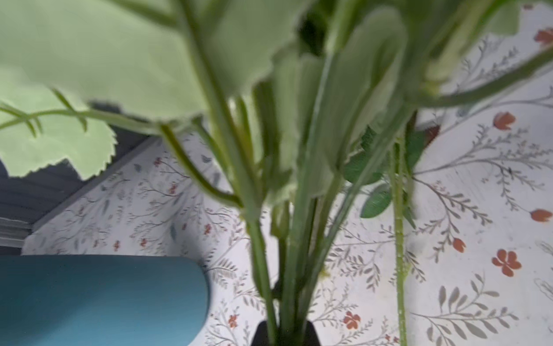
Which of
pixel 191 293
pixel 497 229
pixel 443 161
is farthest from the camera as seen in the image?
pixel 191 293

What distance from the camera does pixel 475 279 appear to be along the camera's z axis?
0.712ft

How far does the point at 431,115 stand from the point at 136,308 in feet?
1.065

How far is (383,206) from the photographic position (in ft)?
0.891

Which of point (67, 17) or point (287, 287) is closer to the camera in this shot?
point (67, 17)

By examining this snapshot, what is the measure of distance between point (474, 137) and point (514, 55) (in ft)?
0.248

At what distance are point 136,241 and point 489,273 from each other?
1.519 feet

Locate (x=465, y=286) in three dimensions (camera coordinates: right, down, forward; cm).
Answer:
(14.3, 8.1, 21.9)

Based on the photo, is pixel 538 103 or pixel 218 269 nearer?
pixel 538 103

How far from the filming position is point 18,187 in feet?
2.144

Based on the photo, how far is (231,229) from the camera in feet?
1.223

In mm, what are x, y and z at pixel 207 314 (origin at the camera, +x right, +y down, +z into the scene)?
(-81, 156, 355)

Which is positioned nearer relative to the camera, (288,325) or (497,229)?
(288,325)

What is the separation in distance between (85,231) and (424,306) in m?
0.596

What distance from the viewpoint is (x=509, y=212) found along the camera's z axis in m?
0.216

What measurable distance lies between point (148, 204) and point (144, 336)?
0.762ft

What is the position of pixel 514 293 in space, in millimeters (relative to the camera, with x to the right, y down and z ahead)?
(167, 79, 202)

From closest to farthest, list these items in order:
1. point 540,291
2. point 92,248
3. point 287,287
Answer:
point 287,287 → point 540,291 → point 92,248

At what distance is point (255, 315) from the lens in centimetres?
31.7

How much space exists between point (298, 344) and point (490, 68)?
0.930ft

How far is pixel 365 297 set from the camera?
0.850ft

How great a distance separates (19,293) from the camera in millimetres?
225

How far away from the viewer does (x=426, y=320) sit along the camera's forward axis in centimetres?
22.8
